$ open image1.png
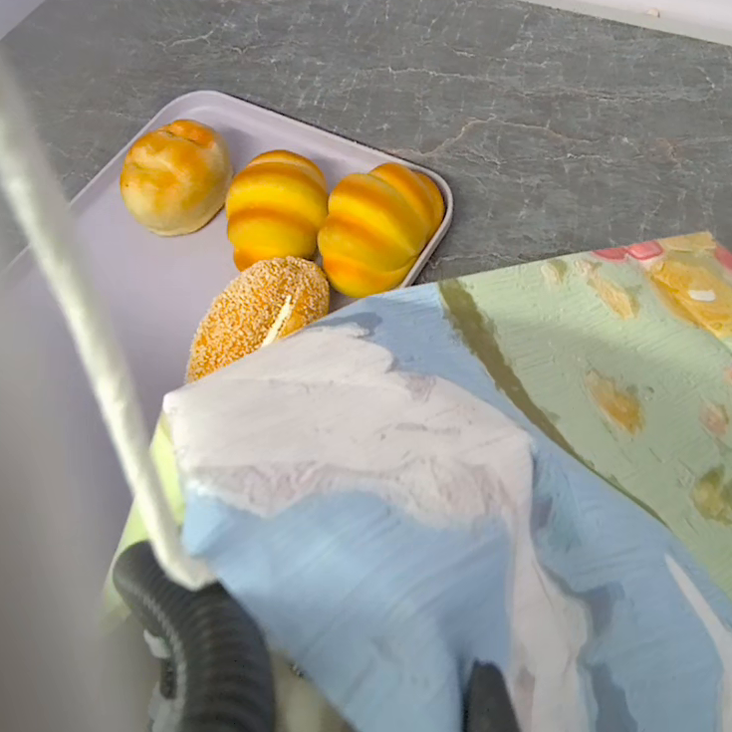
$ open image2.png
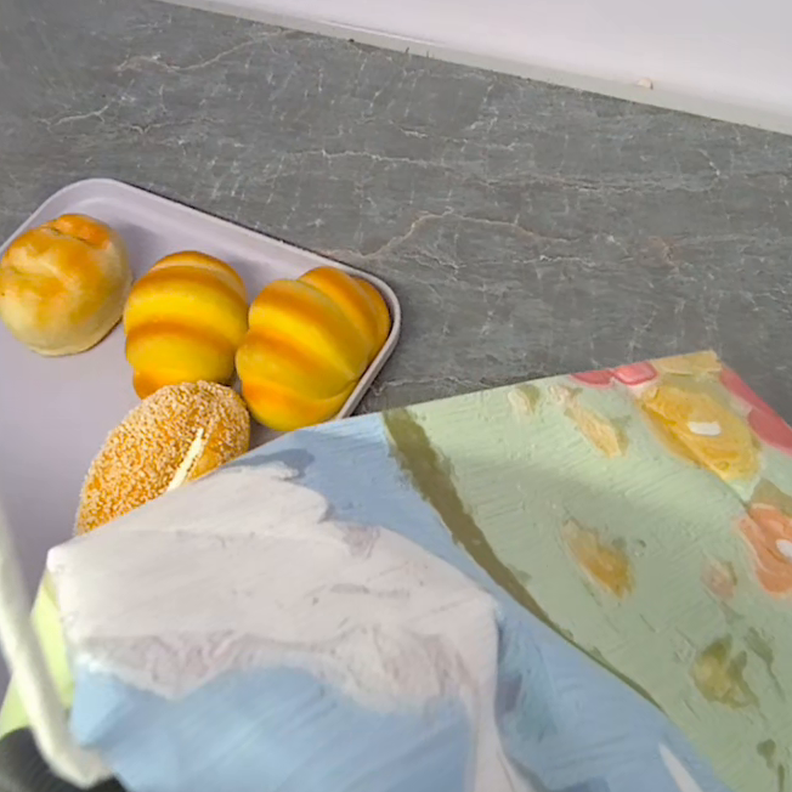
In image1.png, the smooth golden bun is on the left.
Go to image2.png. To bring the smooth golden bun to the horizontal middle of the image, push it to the right.
